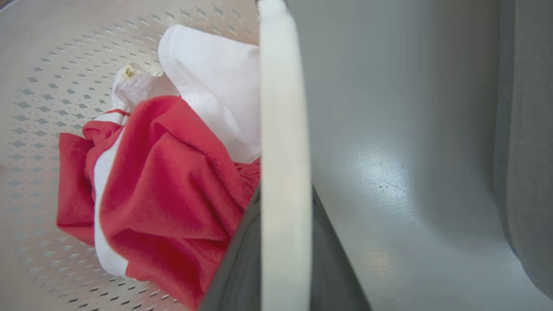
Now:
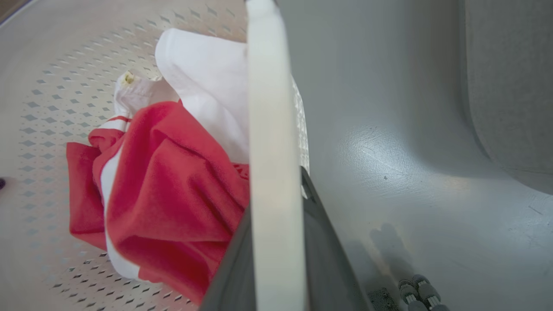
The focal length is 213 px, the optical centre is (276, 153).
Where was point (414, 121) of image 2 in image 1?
out of view
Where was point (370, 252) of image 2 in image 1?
out of view
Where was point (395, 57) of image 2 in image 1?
[415, 236]
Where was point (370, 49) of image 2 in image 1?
[369, 208]
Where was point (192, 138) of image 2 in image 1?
moved
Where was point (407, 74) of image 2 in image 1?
[433, 275]
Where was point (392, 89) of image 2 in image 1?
[404, 295]
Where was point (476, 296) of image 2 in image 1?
out of view
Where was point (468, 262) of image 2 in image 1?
out of view
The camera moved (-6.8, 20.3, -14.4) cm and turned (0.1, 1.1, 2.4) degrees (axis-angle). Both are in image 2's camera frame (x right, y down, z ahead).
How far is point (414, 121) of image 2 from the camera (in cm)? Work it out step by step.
In image 1: out of view, so can't triangulate
Depth ~ 30.0 cm
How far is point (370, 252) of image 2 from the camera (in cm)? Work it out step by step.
In image 1: out of view, so can't triangulate
Depth ~ 30.5 cm
